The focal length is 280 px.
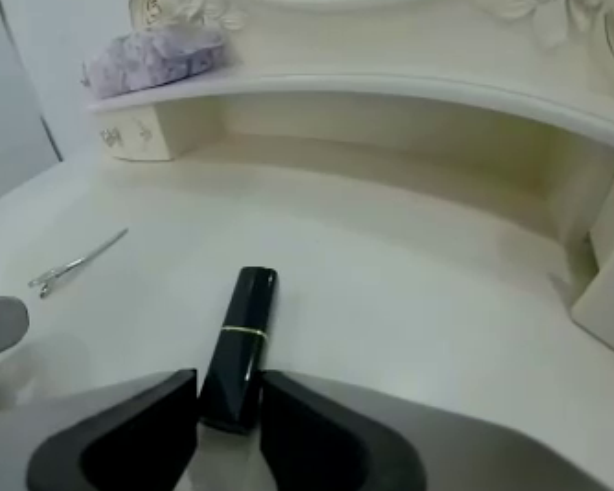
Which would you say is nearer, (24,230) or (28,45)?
(24,230)

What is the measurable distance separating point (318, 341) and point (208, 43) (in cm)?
32.5

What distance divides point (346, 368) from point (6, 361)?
19.5 centimetres

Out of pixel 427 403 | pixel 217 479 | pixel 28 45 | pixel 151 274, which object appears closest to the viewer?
pixel 217 479

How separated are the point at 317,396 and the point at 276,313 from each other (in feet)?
0.21

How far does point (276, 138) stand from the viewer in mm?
327

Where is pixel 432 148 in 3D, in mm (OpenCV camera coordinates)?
(126, -93, 265)

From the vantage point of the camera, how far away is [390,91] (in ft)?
0.51

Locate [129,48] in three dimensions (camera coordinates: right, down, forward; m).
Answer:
(-0.175, -0.210, 0.212)

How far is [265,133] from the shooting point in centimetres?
33.9

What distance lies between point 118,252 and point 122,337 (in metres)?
0.08

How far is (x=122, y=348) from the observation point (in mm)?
118

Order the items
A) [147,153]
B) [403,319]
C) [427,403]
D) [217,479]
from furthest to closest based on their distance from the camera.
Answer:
[147,153] → [403,319] → [427,403] → [217,479]

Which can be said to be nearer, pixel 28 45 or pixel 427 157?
pixel 427 157

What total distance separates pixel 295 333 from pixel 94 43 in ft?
2.10

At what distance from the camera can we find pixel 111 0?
285 millimetres

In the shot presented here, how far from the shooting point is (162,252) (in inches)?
6.89

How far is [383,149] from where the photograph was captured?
11.23 inches

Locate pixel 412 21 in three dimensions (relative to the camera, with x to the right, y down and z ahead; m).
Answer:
(0.103, -0.192, 0.206)

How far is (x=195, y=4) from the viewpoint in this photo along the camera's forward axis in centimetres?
25.8

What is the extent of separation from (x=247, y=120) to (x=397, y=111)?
0.614ft

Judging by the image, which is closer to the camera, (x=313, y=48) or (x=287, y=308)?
(x=287, y=308)

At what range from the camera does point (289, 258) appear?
170 mm
